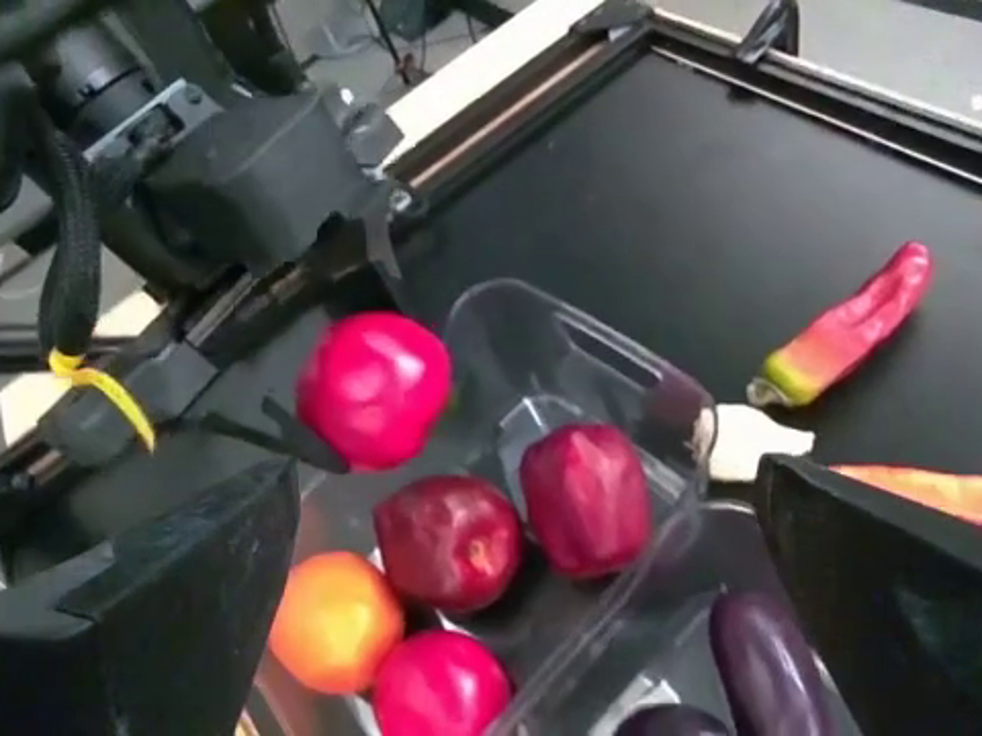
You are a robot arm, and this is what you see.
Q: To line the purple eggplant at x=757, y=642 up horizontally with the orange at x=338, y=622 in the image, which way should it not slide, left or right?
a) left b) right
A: b
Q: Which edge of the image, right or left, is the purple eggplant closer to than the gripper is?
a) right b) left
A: a
